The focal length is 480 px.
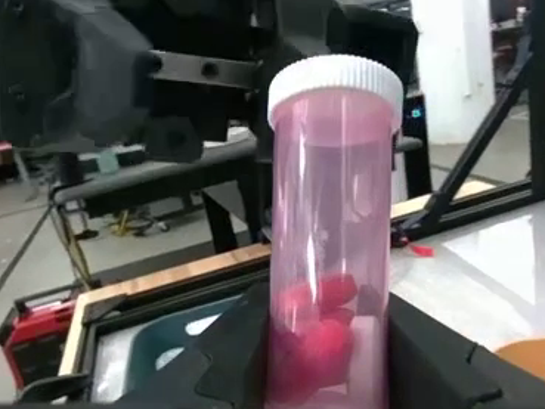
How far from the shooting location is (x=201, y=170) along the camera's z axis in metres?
0.977

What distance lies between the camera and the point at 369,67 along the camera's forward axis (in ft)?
0.316

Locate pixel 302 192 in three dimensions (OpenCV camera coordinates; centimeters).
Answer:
(0.6, -0.2, 9.3)

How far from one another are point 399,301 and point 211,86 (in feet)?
0.377

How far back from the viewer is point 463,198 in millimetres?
802

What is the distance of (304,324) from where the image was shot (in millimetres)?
86

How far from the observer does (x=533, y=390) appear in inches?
2.35

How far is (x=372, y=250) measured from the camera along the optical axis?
0.091 meters

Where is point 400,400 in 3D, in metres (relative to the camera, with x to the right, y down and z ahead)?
(0.022, 0.033, 0.079)

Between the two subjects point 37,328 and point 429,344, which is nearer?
point 429,344

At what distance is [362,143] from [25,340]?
199.0 cm

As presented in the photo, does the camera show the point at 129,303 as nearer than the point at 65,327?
Yes

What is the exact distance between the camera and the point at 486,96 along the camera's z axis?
4172 millimetres

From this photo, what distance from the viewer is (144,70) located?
131 mm

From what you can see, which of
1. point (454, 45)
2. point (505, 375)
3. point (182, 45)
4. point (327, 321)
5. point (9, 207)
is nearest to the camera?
point (505, 375)

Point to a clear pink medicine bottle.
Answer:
(331, 247)

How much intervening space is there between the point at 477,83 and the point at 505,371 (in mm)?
4479

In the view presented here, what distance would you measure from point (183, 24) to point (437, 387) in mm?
150
